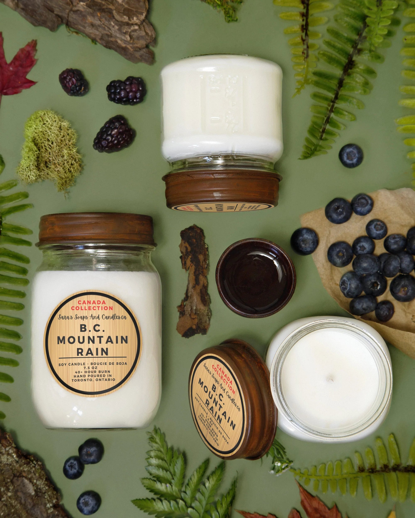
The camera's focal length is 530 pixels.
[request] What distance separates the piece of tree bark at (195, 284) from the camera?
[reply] 362 mm
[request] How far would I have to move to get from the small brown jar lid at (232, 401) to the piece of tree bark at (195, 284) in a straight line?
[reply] 84 mm
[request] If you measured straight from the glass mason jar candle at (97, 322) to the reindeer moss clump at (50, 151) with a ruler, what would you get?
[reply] 122 mm
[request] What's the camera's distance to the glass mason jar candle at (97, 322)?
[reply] 313 mm
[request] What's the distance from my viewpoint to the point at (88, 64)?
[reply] 357 mm
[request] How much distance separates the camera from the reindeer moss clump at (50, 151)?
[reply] 353 mm
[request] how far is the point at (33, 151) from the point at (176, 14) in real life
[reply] 131 mm
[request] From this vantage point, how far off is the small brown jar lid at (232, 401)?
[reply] 318 mm
